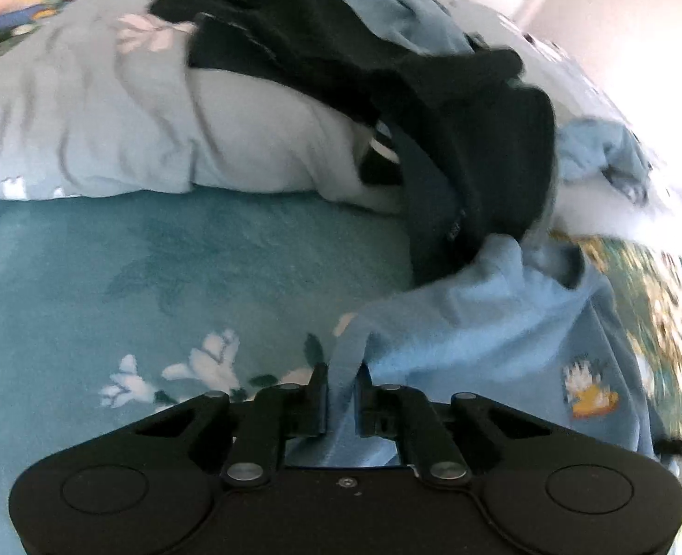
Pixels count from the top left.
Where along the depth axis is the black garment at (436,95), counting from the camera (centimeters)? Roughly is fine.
17 cm from the camera.
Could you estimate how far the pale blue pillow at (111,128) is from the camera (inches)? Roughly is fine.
It's 7 in away.
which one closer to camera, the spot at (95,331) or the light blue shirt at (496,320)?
I'd say the spot at (95,331).
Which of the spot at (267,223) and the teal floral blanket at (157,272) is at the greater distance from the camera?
That's the spot at (267,223).
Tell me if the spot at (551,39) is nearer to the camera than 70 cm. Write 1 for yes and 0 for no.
0
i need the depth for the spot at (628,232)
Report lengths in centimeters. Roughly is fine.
36 cm.
